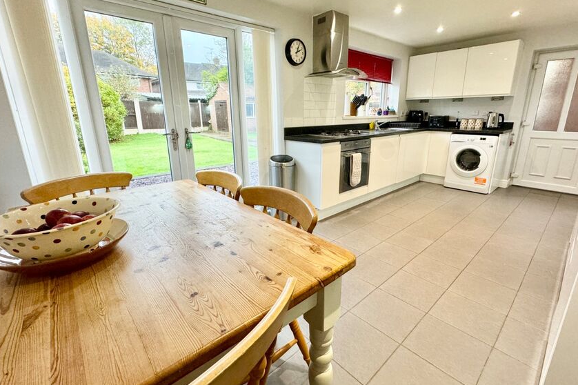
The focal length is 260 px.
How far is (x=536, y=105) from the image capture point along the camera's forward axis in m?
3.71

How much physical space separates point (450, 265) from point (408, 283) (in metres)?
0.48

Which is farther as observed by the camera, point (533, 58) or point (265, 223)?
point (533, 58)

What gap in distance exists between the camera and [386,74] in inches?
177

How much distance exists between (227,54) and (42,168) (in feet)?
6.19

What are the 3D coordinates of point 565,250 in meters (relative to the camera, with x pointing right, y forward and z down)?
(2.42, 2.24, 0.50)

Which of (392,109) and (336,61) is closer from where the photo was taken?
(336,61)

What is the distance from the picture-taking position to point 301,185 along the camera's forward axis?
10.2 ft

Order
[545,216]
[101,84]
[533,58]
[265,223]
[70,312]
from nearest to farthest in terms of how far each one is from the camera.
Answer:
[70,312], [265,223], [101,84], [545,216], [533,58]

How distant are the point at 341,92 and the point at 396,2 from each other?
124cm

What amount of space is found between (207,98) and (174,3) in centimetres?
82

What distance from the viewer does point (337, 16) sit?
9.70 ft

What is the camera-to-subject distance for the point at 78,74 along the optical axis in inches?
79.3

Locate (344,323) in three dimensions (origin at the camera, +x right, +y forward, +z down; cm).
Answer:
(33, 155, 77)

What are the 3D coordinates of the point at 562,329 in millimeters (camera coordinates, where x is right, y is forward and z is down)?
(897, 848, 447)

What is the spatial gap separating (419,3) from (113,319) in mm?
3583

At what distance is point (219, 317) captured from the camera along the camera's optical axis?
21.7 inches

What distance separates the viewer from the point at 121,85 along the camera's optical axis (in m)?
2.22

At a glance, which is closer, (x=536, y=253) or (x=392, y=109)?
(x=536, y=253)

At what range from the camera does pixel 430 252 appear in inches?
89.3

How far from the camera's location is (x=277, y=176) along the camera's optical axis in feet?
9.88

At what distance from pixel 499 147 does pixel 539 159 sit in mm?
900

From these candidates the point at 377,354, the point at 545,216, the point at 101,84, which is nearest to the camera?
the point at 377,354
